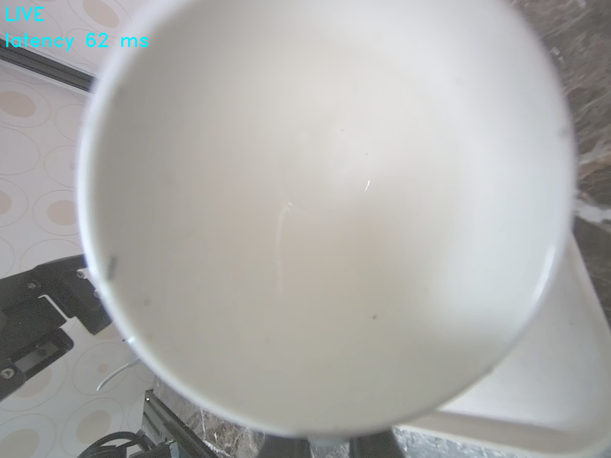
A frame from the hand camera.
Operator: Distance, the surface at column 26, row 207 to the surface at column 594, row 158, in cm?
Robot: 92.4
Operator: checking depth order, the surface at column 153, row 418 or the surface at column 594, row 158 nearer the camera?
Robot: surface at column 594, row 158
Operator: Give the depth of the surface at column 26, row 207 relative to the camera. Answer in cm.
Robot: 64.7
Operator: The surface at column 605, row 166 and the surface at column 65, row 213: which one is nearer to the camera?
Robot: surface at column 605, row 166
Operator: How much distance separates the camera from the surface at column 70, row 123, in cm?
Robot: 72.5
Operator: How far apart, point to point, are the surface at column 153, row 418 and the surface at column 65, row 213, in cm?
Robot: 49.1
